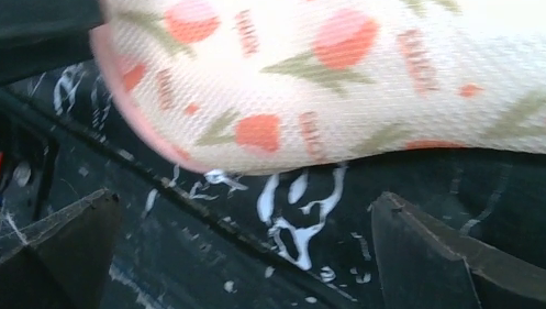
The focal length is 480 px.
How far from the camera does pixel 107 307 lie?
321mm

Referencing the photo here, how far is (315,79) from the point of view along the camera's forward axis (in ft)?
0.605

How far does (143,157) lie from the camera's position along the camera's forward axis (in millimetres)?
300

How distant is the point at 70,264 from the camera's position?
4.37 inches

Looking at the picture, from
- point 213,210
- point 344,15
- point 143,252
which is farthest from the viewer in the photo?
point 143,252

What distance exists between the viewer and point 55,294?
0.336 feet

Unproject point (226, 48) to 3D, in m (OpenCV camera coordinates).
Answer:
(-0.021, -0.047, 0.210)

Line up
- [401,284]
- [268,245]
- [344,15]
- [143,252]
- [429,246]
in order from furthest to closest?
[143,252] → [268,245] → [344,15] → [401,284] → [429,246]

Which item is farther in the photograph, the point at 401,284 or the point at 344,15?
the point at 344,15

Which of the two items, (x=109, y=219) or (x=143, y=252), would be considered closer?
(x=109, y=219)

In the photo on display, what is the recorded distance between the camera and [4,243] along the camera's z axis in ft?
0.326

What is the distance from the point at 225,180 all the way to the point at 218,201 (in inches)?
0.53

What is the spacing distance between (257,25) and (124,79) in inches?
2.92

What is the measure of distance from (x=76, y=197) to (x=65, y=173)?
0.023 meters

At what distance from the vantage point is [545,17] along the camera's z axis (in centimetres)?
13.7

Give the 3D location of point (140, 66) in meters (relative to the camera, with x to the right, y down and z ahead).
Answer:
(-0.064, -0.043, 0.229)

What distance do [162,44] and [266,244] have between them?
4.41 inches

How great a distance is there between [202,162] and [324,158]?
0.182ft

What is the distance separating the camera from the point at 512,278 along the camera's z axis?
7.8cm

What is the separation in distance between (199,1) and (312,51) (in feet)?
0.217

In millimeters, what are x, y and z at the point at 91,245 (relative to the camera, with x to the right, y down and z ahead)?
(-48, 24, 124)

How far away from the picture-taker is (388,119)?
0.169 meters
